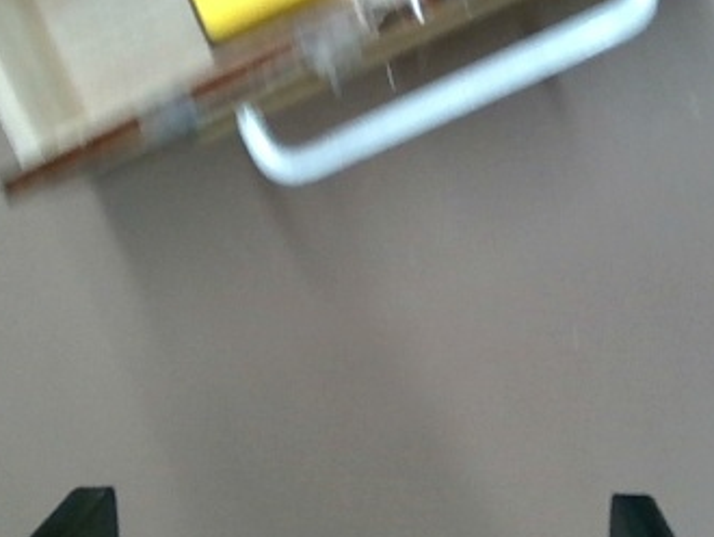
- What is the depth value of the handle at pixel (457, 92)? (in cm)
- 30.6 centimeters.
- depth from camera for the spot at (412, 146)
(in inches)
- 18.4 inches.
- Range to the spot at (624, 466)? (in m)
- 0.476 meters.
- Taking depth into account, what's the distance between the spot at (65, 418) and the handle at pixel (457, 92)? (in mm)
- 343 millimeters.
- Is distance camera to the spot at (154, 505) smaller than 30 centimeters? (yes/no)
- No.
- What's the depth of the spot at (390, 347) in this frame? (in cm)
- 48.7 centimeters.
